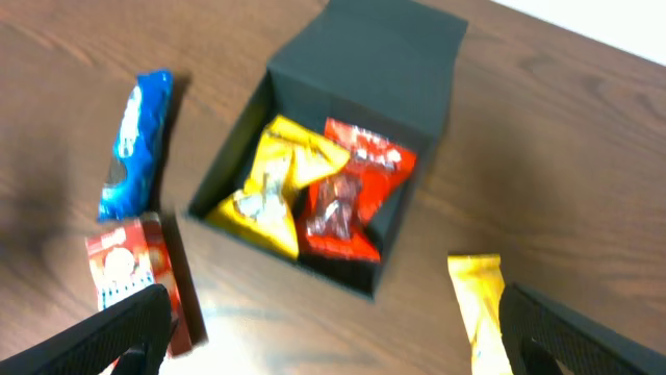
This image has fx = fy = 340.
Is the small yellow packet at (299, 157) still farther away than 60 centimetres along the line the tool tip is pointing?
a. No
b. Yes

a.

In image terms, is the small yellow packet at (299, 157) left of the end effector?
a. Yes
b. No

a.

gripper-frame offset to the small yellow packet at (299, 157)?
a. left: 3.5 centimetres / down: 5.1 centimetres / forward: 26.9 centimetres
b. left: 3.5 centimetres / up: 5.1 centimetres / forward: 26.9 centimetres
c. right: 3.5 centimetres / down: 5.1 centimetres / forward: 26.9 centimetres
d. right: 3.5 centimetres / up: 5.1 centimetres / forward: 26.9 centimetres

a.

